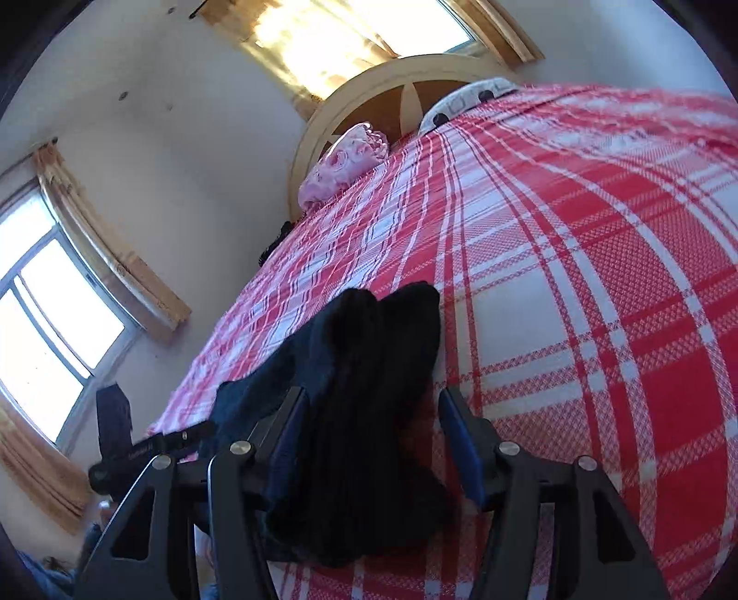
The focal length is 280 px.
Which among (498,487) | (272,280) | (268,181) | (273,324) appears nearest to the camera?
(498,487)

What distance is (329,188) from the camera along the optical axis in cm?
129.2

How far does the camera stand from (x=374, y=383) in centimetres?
12.7

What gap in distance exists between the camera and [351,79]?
126.3cm

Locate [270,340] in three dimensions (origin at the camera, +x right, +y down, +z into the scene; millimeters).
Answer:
(-159, 36, 422)

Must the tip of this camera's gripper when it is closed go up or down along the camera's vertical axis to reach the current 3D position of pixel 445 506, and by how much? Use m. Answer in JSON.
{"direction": "down", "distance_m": 0.038}

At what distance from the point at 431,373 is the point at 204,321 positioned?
189.1cm

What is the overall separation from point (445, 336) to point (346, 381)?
0.189 feet

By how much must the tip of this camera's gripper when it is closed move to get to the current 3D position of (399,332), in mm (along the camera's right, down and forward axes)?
(13, -29, 17)

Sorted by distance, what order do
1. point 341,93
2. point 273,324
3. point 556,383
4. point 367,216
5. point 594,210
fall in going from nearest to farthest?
point 556,383 → point 594,210 → point 273,324 → point 367,216 → point 341,93

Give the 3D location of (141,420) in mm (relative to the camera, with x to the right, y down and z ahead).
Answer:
(-1279, 569, 1109)

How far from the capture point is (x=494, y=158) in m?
0.372

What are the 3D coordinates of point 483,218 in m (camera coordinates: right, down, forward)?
(0.089, -0.081, 0.207)

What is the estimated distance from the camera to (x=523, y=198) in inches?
7.28

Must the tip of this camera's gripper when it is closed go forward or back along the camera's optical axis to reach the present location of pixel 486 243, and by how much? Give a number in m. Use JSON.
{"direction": "forward", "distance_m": 0.042}

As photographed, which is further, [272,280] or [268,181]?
[268,181]

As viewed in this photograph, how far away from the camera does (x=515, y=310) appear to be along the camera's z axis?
12.2 cm

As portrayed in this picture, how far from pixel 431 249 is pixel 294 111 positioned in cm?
192.0

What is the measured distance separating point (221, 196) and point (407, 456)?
8.218 ft

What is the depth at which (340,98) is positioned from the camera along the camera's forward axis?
1.361 metres

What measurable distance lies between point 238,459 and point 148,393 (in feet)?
5.667

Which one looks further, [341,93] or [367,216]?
[341,93]

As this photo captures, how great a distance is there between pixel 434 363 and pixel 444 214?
0.219 m

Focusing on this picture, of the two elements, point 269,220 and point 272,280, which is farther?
point 269,220

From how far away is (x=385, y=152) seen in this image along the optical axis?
1.262m

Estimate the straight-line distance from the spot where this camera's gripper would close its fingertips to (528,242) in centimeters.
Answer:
12.0

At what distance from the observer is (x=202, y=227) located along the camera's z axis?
1843 millimetres
